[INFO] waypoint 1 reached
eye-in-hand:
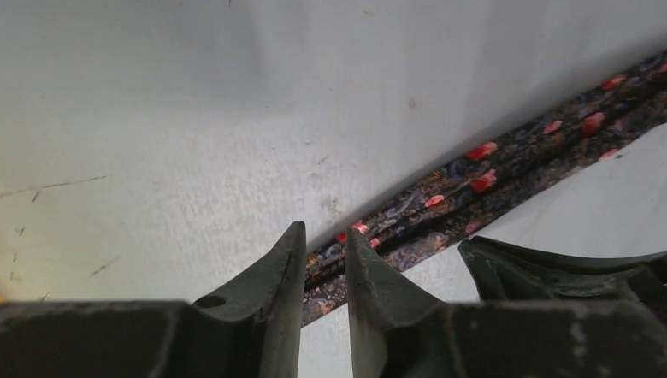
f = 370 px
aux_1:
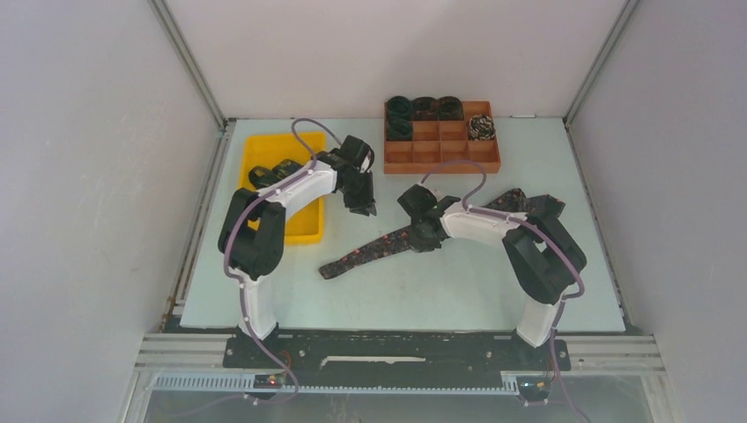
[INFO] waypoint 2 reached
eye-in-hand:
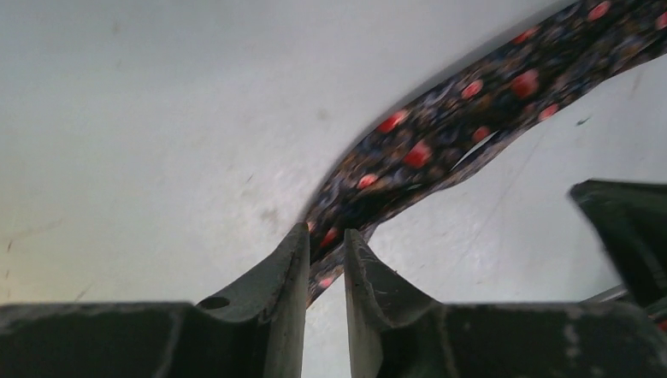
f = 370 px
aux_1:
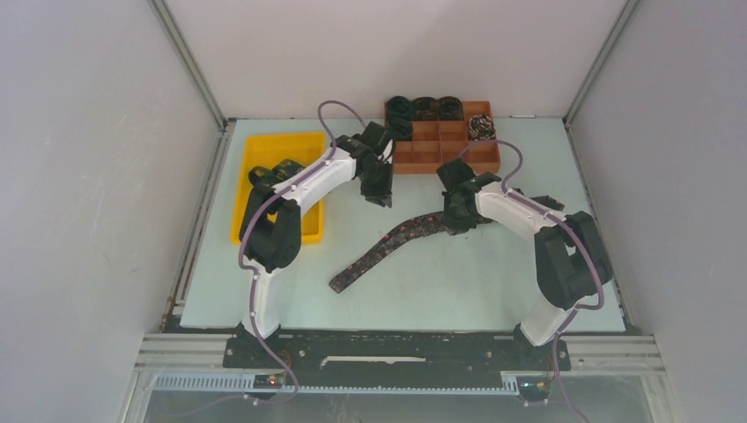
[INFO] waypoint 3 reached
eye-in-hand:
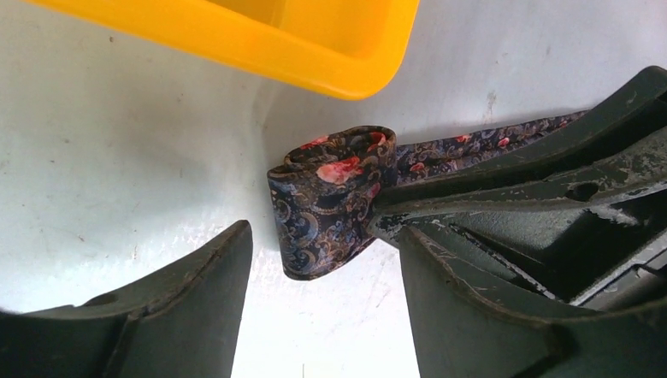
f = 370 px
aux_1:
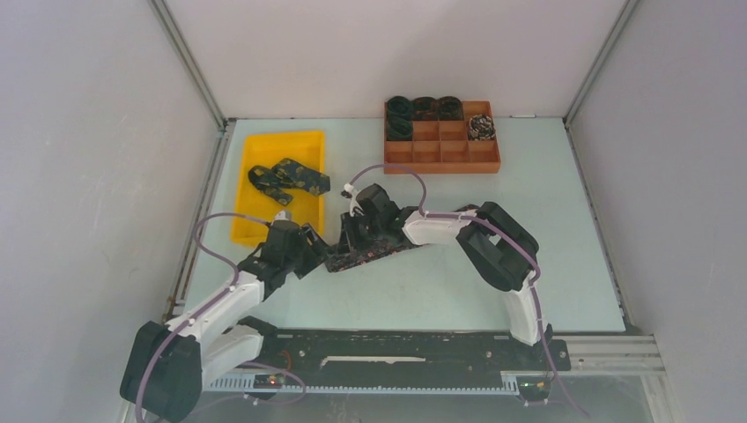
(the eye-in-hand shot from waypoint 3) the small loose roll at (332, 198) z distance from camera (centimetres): 15
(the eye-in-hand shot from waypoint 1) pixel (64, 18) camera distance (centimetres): 13
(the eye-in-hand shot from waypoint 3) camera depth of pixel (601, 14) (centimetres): 31
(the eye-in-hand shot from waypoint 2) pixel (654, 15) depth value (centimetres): 23
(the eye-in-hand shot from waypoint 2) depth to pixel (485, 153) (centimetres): 25
